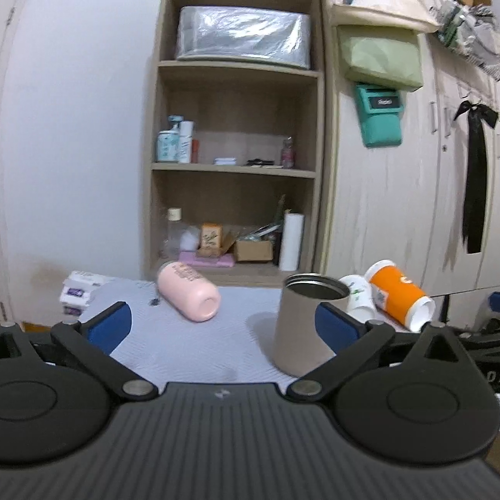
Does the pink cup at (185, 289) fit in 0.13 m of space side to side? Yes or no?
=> yes
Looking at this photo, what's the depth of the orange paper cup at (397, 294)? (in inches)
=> 15.7 in
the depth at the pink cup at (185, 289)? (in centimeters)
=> 39.4 cm
